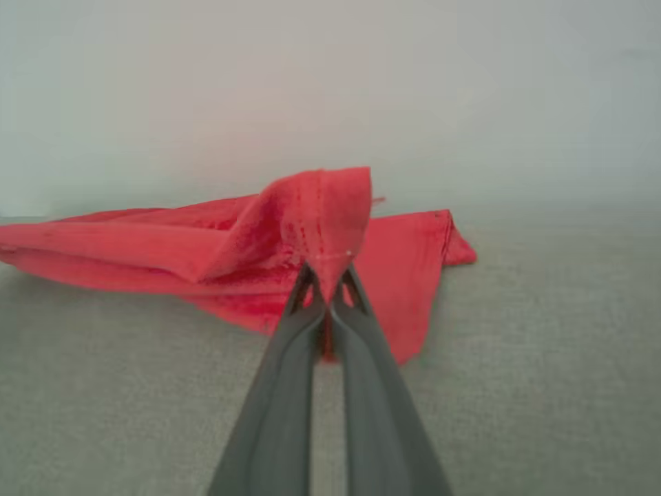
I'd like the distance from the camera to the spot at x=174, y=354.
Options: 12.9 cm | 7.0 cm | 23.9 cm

23.9 cm

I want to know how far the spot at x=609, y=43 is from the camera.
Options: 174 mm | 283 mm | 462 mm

283 mm

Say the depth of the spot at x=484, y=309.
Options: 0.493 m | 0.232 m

0.232 m

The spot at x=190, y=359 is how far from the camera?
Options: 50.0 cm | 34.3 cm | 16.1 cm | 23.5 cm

23.5 cm

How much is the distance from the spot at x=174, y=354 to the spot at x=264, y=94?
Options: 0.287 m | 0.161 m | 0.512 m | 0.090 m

0.287 m

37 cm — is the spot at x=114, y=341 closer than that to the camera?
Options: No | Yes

Yes

